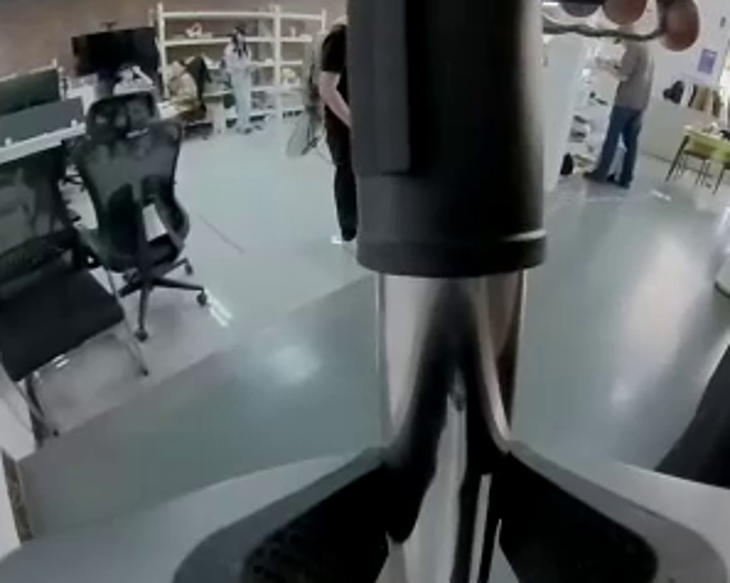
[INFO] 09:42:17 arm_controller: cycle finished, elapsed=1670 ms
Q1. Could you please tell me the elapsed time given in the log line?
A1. 1670 ms

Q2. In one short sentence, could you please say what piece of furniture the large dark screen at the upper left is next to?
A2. The dark screen is next to a white shelving unit.

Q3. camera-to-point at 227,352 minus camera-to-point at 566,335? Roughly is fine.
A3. approx. -22 cm

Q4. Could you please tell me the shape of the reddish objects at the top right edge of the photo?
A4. Round, like balls

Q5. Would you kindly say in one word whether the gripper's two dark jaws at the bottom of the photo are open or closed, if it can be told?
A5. Unclear

